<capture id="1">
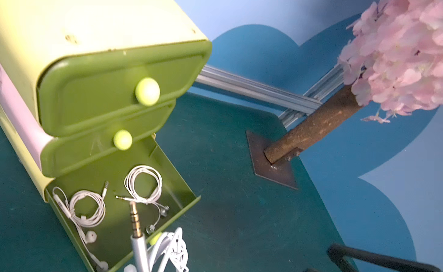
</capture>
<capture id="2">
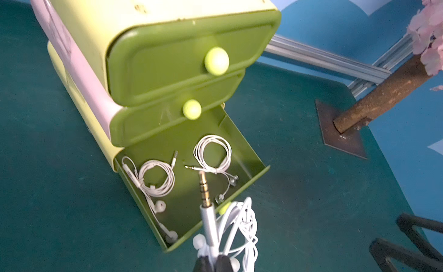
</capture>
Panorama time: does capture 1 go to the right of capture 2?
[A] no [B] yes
B
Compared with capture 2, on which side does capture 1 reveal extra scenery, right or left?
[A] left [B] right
B
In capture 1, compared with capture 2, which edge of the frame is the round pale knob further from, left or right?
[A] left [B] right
B
